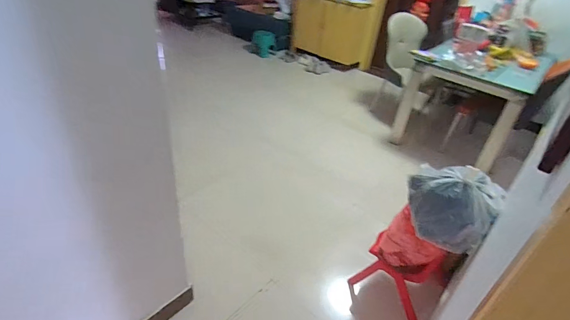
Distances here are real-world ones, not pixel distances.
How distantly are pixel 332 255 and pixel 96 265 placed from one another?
161.9cm

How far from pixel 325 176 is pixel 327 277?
2.516ft

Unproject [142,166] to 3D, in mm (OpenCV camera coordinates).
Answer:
(-507, 25, 1194)

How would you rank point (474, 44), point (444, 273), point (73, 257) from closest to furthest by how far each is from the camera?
point (73, 257) < point (444, 273) < point (474, 44)

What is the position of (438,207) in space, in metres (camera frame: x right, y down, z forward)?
(0.561, 0.173, 1.225)

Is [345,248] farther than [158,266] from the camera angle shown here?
Yes

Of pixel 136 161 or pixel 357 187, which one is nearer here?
pixel 136 161

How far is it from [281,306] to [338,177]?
107.2 cm

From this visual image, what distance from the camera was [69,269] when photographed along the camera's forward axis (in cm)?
122.3

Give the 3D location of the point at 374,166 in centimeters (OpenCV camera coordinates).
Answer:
(69.6, 4.7, 261.6)

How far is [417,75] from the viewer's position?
8.411ft

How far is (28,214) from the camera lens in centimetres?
107.7

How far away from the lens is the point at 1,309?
3.454 feet

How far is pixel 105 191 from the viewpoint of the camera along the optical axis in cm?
117.6

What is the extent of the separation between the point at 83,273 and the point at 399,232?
125.5 centimetres

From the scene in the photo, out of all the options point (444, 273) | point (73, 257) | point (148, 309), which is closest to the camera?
point (73, 257)

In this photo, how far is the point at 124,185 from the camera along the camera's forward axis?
1196 millimetres

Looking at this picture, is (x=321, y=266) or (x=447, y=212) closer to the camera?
(x=447, y=212)

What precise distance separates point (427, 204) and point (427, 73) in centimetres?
154.9

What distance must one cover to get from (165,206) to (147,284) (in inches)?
13.54

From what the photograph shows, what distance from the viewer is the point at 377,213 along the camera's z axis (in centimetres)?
241.5

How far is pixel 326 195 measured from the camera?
262.2 centimetres

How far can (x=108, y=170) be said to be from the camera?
1.14 metres
